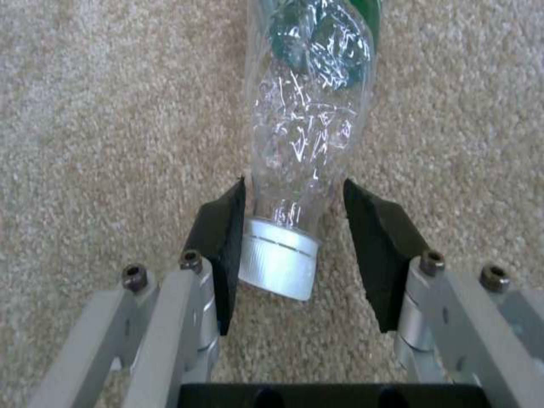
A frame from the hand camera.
how far apart the spot at (x=47, y=120) and the spot at (x=397, y=138)
(in centimeters) No need to be exact. Reply in plain English. -> From the spot at (x=47, y=120) to the spot at (x=397, y=138) it is 19 cm.
I want to know how far the spot at (x=397, y=138) is from the camera. (in centimeters) No need to be exact. Reply in plain English. -> Along the camera's viewing axis, the spot at (x=397, y=138) is 13 cm out.
Estimate how far from the lens the spot at (x=190, y=141) is. (in centimeters) No need to be exact. Reply in plain English. -> The spot at (x=190, y=141) appears at a camera distance of 14 cm.
Which is at less depth: the spot at (x=500, y=105) or the spot at (x=128, y=80)? Reply in plain English. -> Of the spot at (x=500, y=105) and the spot at (x=128, y=80), the camera is closer to the spot at (x=500, y=105).
Find the distance between the spot at (x=47, y=120) and the camera. (in centimeters) No need to be exact. Reply in plain English. -> From the lens, the spot at (x=47, y=120) is about 16 cm away.
